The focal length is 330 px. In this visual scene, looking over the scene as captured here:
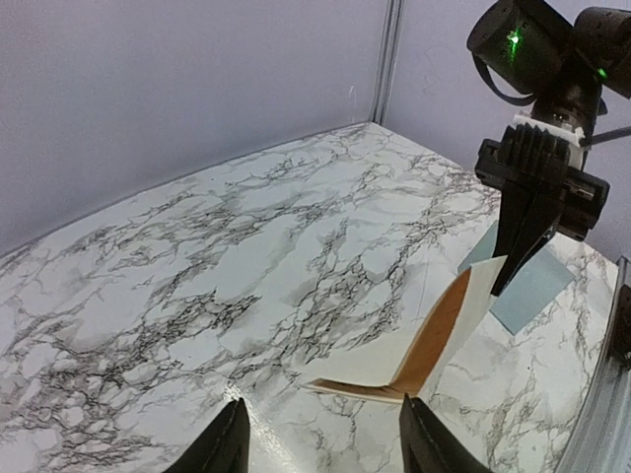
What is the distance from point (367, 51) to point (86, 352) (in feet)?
2.745

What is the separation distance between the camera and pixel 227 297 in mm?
383

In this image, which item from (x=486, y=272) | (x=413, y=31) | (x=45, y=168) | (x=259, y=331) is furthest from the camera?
(x=413, y=31)

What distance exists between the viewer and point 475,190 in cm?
62.4

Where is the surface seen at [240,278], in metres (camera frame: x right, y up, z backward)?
(-0.102, -0.044, -0.407)

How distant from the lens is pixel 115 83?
41.8 cm

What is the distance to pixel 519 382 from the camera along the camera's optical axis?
0.314 meters

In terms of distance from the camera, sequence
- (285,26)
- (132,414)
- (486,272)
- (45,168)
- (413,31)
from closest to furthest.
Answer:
(486,272) < (132,414) < (45,168) < (285,26) < (413,31)

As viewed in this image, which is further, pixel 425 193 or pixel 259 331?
pixel 425 193

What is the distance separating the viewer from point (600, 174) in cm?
50.0

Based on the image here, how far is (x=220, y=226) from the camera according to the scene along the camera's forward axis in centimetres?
47.9

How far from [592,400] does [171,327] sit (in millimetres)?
519

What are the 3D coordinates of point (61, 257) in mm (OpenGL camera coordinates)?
(-394, -22, -399)

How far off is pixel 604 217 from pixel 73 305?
3.087ft

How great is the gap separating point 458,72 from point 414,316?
597 millimetres

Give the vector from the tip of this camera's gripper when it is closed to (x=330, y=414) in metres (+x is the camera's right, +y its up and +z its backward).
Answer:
(0.008, -0.109, -0.195)

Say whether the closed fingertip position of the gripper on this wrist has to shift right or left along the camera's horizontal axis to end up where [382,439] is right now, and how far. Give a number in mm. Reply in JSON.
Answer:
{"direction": "right", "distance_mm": 55}

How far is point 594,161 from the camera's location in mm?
502

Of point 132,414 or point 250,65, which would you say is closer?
point 132,414

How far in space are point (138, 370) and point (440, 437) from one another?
1.082ft

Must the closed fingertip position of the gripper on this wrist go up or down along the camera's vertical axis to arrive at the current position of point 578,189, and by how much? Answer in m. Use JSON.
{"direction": "up", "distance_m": 0.090}

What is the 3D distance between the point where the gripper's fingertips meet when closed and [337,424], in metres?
0.221

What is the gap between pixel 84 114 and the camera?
408mm

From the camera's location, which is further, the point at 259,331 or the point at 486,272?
the point at 259,331

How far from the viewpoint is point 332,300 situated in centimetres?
39.3

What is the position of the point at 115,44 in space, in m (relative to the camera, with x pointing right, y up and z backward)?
(-0.316, 0.304, -0.381)

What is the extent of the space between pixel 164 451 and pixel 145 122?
0.496 meters
